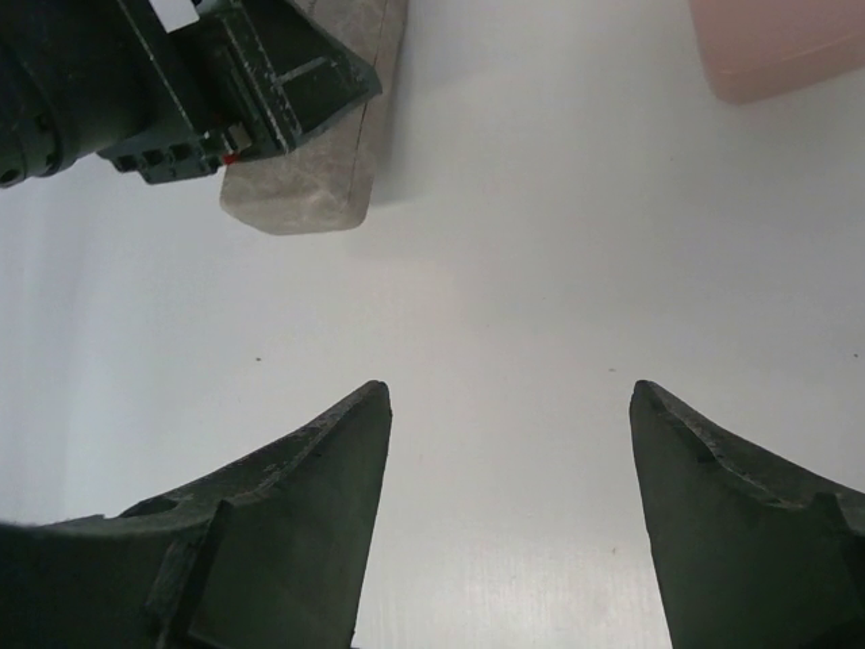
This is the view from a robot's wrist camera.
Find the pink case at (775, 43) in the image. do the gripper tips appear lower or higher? lower
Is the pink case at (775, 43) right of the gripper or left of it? right
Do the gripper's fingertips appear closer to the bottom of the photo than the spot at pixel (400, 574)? no
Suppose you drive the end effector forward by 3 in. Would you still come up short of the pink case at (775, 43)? yes
